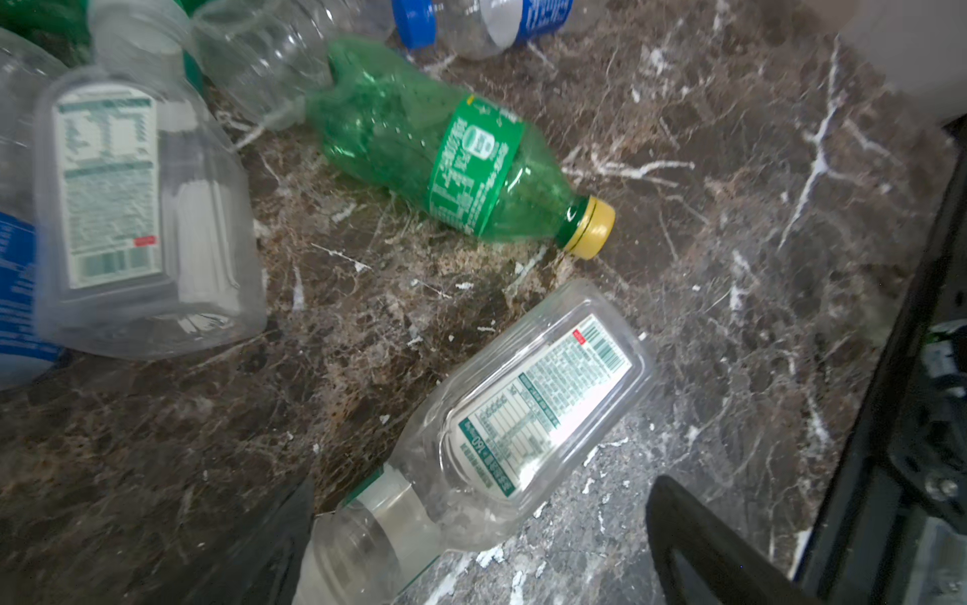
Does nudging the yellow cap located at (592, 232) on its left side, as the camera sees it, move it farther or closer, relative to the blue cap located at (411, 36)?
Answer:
farther
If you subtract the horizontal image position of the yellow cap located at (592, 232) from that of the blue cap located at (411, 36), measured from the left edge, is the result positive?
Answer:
no
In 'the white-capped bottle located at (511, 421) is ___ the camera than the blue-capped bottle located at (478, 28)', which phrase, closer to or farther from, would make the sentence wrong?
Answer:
farther from
